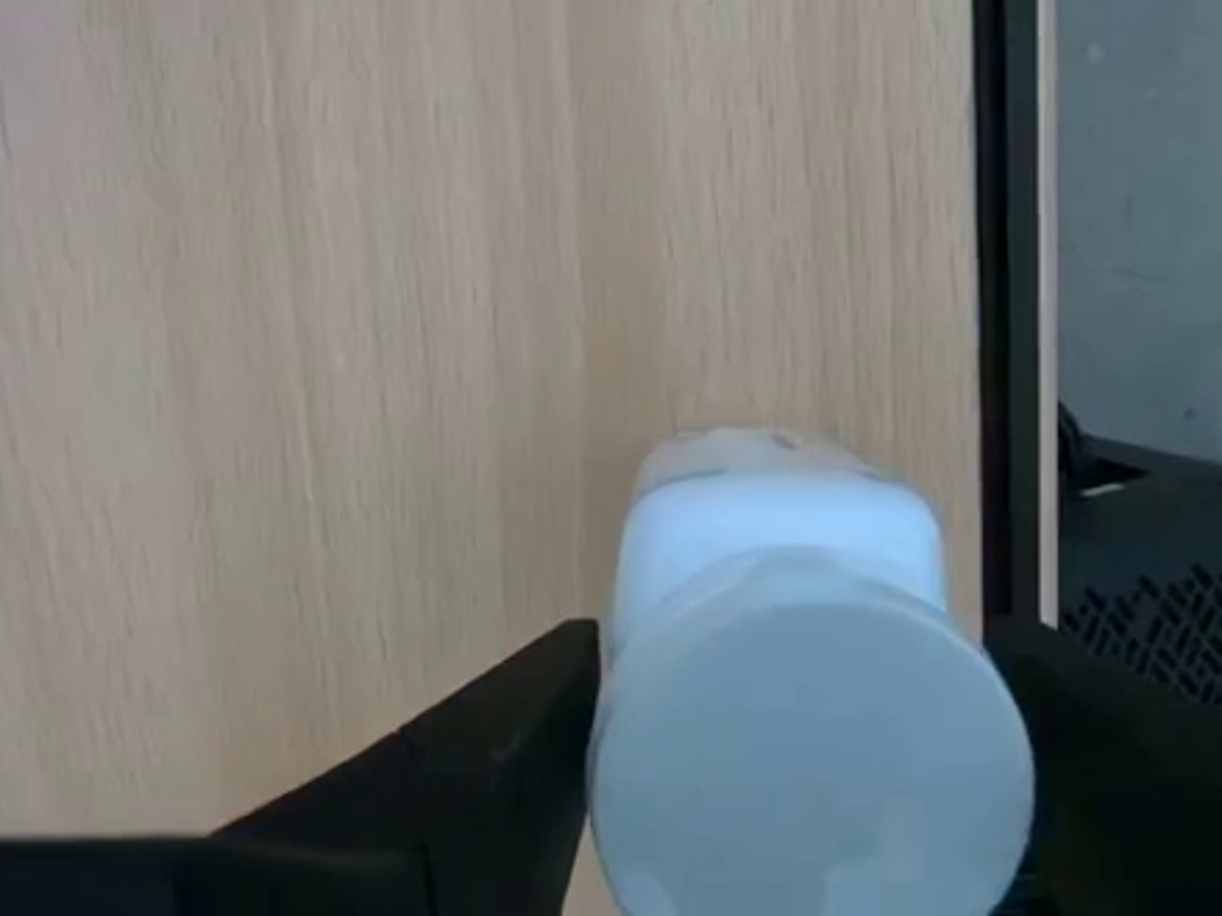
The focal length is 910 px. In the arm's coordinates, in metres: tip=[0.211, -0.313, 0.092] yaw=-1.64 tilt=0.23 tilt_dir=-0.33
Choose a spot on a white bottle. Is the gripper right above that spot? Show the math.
White bottle: at (816, 772)
Going straight down, the gripper lands at: (793, 650)
Gap right in the image ≈ -0.003 m
Gap up in the image ≈ 0.000 m
Image right, in the arm's axes = (cos(yaw), sin(yaw)) = (cos(-1.64), sin(-1.64)) = (-0.069, -0.998)
Image up, in the arm's axes = (-sin(yaw), cos(yaw)) = (0.998, -0.069)
Move = gap right × image right + gap up × image up = -0.003 × (-0.069, -0.998) + 0.000 × (0.998, -0.069) = (0.000, 0.003) m
New position = tip + move = (0.211, -0.313) + (0.000, 0.003) = (0.211, -0.310) m
Length of the move = √(0.000² + 0.003²) = 0.003 m
Lined up (within 0.02 m)? 0.003 < 0.02, so yes
